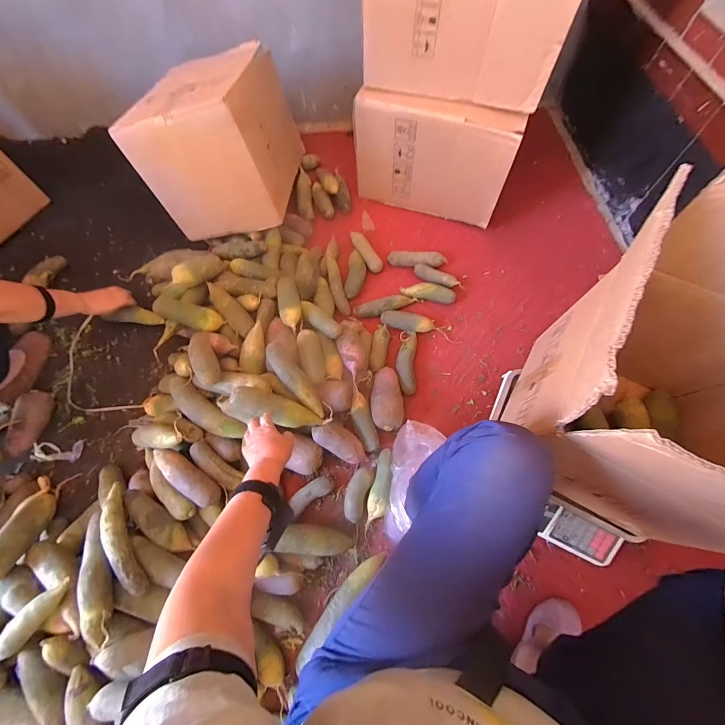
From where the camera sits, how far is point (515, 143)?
820 mm

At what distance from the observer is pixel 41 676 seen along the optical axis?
1.804 feet

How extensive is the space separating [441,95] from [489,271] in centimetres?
48.7

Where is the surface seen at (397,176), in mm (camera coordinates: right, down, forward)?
(112, -592, 1043)

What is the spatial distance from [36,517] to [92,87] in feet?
4.57

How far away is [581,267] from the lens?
39.59 inches

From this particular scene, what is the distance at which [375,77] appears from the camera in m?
0.86

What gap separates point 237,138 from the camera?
2.548 feet

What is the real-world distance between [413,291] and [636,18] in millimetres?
927

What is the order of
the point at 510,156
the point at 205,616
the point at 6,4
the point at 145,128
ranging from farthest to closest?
the point at 6,4 → the point at 510,156 → the point at 145,128 → the point at 205,616

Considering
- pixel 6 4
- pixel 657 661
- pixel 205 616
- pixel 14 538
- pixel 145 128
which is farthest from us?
pixel 6 4

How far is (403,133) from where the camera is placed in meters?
0.92

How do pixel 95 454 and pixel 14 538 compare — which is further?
pixel 95 454

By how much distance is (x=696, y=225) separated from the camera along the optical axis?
43.4cm

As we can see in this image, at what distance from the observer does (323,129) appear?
4.412ft

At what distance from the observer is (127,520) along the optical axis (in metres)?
0.64

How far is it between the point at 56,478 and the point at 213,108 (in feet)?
3.10

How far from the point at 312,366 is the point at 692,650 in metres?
0.74

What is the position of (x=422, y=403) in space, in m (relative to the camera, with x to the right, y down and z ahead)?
(0.159, 0.109, 0.867)

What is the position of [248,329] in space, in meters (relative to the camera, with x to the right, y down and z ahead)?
(-0.290, -0.083, 0.832)

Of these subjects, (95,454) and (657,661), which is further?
(95,454)

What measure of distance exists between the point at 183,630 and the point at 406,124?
110.2 cm

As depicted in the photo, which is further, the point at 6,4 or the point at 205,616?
the point at 6,4
